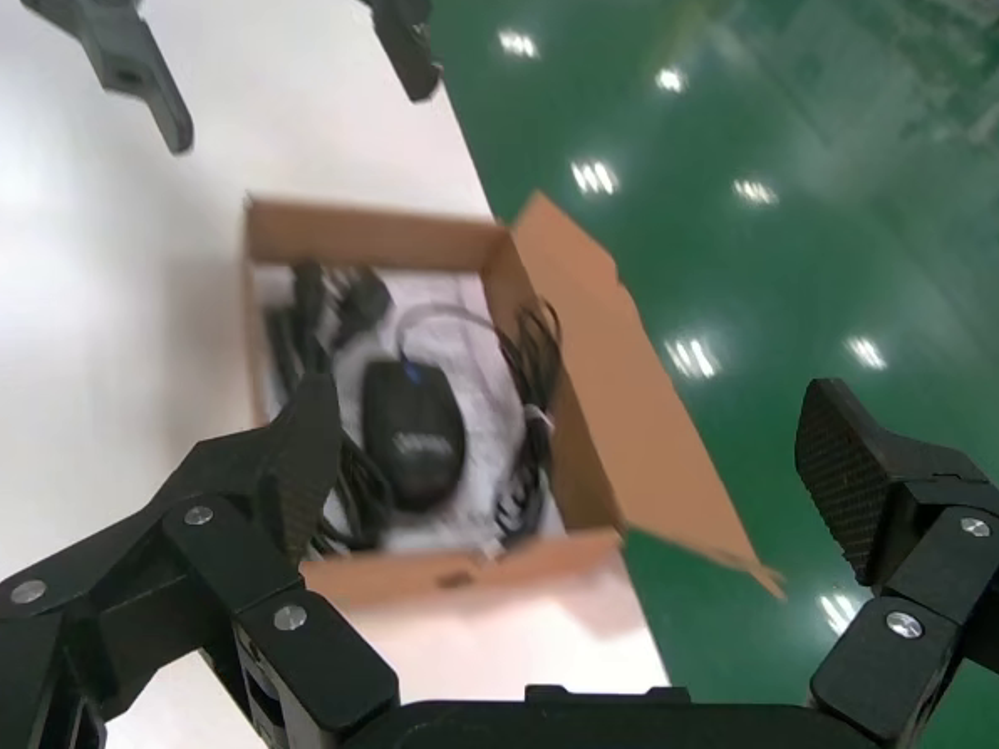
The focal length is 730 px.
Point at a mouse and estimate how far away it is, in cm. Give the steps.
Position in the image: (413, 421)
Opposite edges: (408, 360), (420, 511)
Apparent size = √((420 − 408)² + (511 − 360)²) = 151 px
Actual size ≈ 8.4 cm
Distance = focal length × actual size ÷ apparent size = 730 × 8.4 ÷ 151 = 40.6 cm
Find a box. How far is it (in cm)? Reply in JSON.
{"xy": [441, 572], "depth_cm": 34.0}
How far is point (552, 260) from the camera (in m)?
0.495
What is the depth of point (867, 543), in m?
0.125
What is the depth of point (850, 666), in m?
0.078
